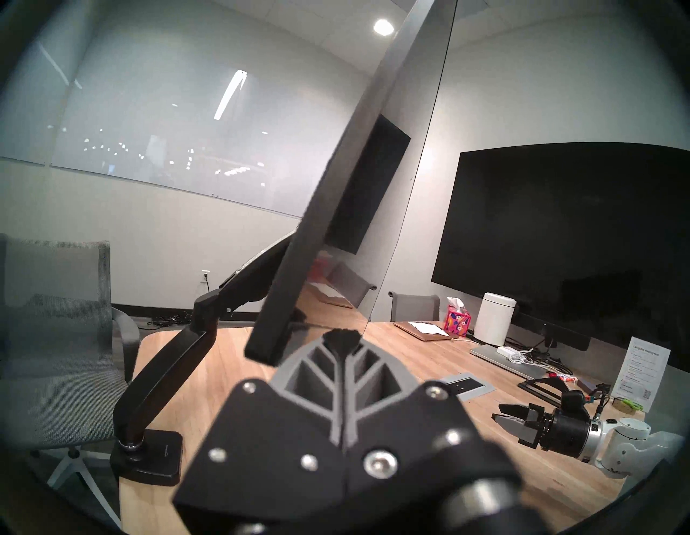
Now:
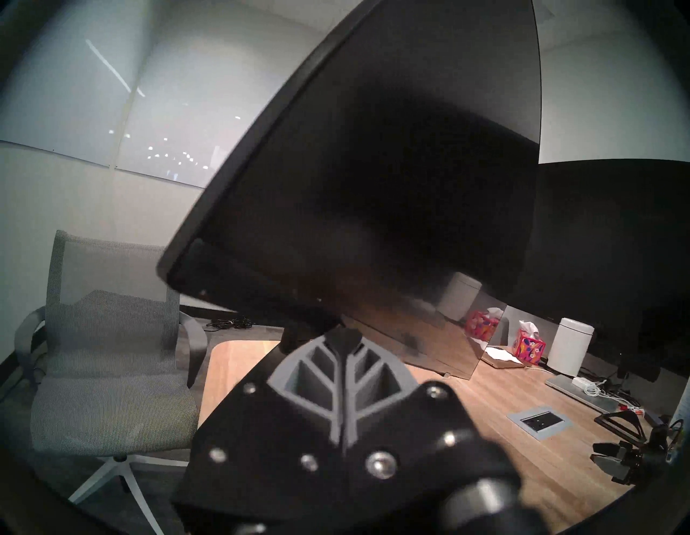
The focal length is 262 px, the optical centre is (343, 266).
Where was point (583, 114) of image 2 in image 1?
[513, 102]
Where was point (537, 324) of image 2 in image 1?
[463, 299]
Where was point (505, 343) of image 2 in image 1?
[436, 319]
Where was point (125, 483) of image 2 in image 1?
[83, 480]
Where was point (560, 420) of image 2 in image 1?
[480, 385]
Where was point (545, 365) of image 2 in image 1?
[471, 336]
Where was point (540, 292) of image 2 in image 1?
[466, 270]
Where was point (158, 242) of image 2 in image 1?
[92, 237]
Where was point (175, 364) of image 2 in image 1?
[112, 361]
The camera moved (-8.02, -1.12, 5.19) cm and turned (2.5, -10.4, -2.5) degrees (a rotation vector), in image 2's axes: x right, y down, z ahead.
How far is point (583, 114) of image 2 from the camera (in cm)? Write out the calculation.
Match in image 1: (513, 102)
Lens distortion: too large to triangulate
Depth ≈ 134.2 cm
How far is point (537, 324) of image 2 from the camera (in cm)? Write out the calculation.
Match in image 1: (463, 299)
Lens distortion: too large to triangulate
Depth ≈ 147.4 cm
